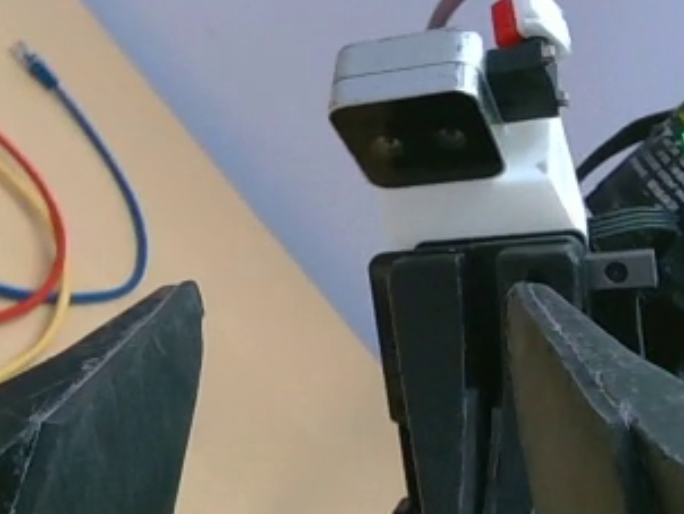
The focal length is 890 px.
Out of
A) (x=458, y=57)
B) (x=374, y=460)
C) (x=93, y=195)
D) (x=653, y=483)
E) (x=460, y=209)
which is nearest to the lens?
(x=653, y=483)

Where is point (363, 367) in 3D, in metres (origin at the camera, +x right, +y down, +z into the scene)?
(0.020, 0.100, 0.816)

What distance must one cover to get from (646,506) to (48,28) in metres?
0.790

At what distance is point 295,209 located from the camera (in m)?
0.851

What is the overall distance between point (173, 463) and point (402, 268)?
0.117 metres

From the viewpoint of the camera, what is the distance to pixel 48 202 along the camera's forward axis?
0.576m

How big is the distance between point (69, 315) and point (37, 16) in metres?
0.349

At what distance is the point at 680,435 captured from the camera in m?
0.081

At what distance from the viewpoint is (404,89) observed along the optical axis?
8.88 inches

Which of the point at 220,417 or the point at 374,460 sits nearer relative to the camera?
the point at 220,417

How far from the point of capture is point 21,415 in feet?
0.301

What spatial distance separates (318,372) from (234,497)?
203 millimetres

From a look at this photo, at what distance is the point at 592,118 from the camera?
76.8cm

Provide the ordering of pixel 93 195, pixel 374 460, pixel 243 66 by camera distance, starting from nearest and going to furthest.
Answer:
1. pixel 93 195
2. pixel 374 460
3. pixel 243 66

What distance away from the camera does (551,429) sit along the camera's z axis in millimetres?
114

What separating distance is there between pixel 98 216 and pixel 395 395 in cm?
43.4

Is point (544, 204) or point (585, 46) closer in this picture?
point (544, 204)

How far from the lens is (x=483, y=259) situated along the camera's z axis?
9.29 inches

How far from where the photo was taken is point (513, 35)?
9.45 inches

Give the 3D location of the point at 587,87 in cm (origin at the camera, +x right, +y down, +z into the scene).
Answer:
(21.7, -15.0, 76.5)

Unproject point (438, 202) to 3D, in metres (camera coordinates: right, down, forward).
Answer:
(0.028, -0.016, 0.251)

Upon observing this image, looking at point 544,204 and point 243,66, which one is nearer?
point 544,204

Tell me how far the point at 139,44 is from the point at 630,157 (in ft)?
2.186
